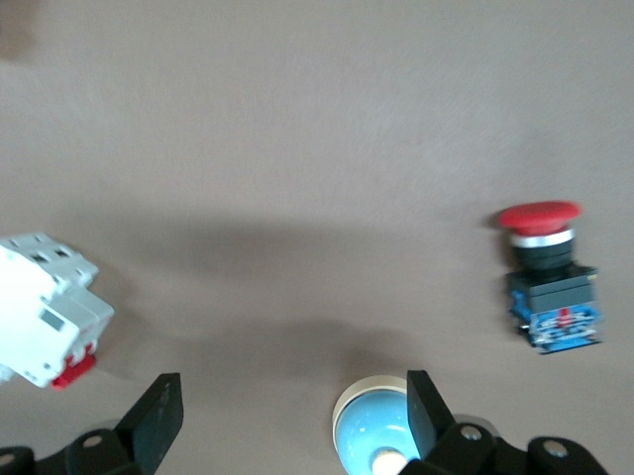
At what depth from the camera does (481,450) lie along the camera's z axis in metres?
0.097

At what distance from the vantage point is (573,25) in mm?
205

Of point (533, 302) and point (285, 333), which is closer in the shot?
point (533, 302)

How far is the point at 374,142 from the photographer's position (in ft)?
0.719

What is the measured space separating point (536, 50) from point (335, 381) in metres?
0.224

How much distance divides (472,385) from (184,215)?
0.673ft

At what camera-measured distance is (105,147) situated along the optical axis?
22.8 centimetres

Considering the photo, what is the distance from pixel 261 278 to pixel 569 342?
0.174 meters

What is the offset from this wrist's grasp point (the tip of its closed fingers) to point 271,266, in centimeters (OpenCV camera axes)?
(-1.8, -4.3, 6.9)

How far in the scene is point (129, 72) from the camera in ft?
0.725

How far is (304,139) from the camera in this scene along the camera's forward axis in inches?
8.69

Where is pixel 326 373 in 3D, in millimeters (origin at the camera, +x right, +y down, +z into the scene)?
(5, 85, 241)

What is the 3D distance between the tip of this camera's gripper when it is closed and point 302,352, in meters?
0.077

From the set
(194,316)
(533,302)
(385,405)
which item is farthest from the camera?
(194,316)

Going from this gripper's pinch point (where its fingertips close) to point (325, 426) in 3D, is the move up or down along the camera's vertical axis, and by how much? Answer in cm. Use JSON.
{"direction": "down", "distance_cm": 6.1}

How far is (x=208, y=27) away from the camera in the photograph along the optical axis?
0.706 feet

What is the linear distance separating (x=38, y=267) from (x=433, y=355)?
0.758ft

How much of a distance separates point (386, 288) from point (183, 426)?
0.162 meters

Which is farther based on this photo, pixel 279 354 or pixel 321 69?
pixel 279 354

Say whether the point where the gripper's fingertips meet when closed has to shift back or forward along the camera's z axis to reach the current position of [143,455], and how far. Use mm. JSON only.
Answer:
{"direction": "back", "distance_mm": 48}

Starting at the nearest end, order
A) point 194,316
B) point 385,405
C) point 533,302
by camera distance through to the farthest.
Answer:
point 533,302 < point 385,405 < point 194,316

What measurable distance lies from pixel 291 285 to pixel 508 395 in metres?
0.151

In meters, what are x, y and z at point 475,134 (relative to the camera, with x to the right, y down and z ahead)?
(0.088, -0.059, 0.216)

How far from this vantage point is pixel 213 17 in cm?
21.4

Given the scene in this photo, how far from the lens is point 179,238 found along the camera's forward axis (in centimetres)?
23.3

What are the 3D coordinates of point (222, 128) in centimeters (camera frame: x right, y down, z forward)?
(-5.6, -6.5, 22.2)

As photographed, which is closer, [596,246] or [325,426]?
[596,246]
